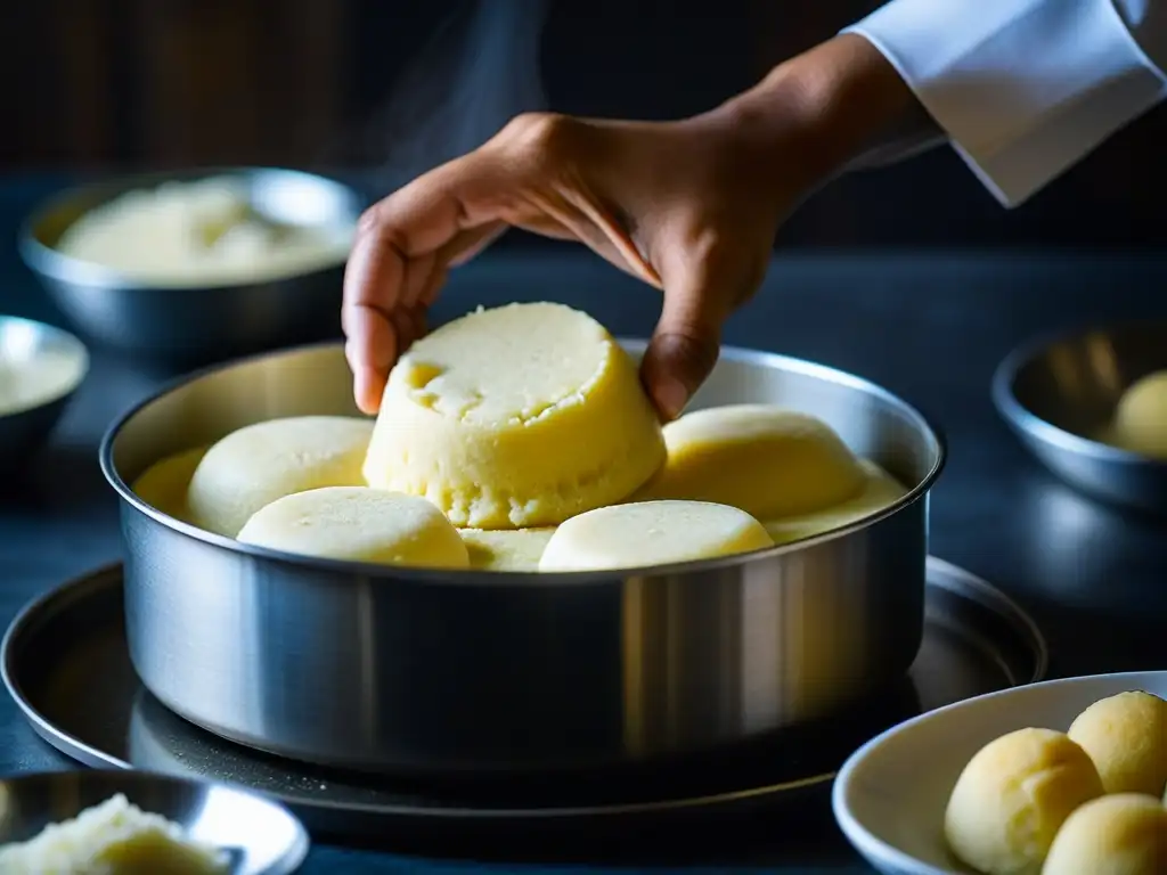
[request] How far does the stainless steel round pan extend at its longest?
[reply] 22.5 centimeters.
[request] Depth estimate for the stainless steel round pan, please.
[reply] 73.1 centimeters.
